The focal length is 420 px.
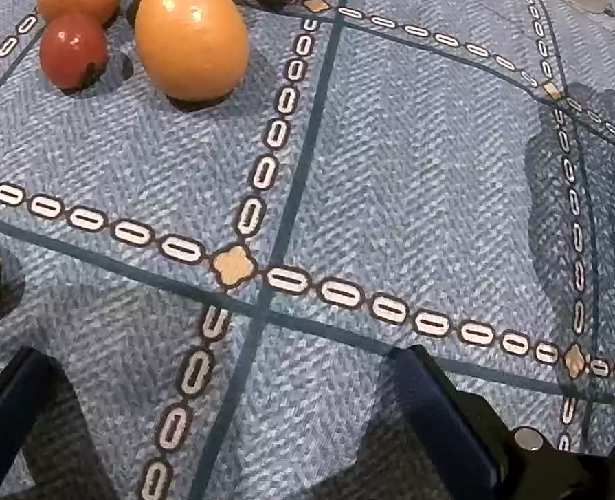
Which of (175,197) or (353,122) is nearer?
(175,197)

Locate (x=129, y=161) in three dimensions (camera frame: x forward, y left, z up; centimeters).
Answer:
(12.6, 5.7, 2.9)

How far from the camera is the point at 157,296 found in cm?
11.2

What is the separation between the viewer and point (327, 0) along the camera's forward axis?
174 millimetres

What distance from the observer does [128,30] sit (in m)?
0.15

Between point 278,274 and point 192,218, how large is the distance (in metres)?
0.03

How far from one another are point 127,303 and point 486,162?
0.445 ft

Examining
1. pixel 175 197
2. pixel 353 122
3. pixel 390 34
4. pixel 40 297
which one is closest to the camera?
pixel 40 297

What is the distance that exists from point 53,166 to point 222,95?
0.07 meters

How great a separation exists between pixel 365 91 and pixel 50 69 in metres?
0.12

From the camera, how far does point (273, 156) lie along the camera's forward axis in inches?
5.34

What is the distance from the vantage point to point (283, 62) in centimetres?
15.3

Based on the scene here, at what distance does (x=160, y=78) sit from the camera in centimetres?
12.2

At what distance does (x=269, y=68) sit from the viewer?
0.15 m

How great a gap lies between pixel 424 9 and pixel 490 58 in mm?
41

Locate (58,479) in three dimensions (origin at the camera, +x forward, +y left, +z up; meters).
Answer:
(0.086, 0.063, -0.064)

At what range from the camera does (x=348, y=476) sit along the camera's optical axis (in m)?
0.10

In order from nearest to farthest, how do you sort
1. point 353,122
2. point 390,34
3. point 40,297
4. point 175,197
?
point 40,297 → point 175,197 → point 353,122 → point 390,34

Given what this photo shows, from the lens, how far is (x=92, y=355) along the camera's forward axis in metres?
0.10

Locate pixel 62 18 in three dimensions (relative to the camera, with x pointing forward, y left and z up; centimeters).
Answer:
(11.9, 8.6, 8.7)

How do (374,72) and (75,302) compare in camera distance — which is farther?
(374,72)

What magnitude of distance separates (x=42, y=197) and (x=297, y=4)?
0.14 m

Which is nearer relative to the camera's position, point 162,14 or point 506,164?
point 162,14
